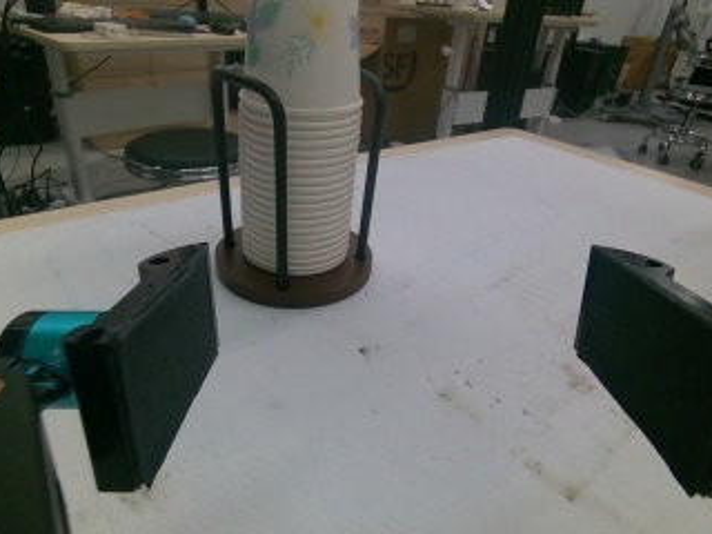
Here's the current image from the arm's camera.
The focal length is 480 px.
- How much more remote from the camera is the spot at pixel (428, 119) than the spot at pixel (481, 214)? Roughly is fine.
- The range offset of the spot at pixel (428, 119) beyond the spot at pixel (481, 214) is 240 cm.
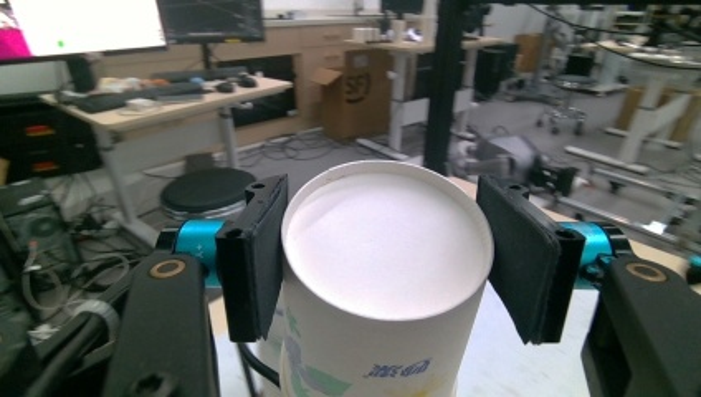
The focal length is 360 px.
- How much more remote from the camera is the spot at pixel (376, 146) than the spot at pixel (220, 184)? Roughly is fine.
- The range offset of the spot at pixel (376, 146) beyond the spot at pixel (220, 184) is 138 cm.
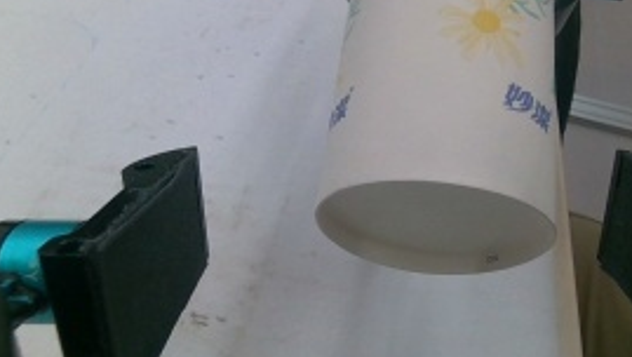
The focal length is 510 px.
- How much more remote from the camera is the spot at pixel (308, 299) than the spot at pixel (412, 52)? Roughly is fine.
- The range offset of the spot at pixel (308, 299) beyond the spot at pixel (412, 52) is 14 cm.
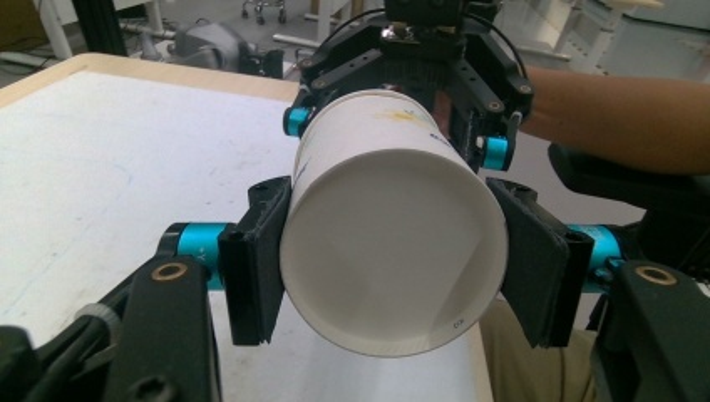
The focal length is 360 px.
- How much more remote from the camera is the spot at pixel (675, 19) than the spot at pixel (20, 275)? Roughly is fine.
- The range offset of the spot at pixel (675, 19) beyond the spot at pixel (20, 275) is 258 cm.
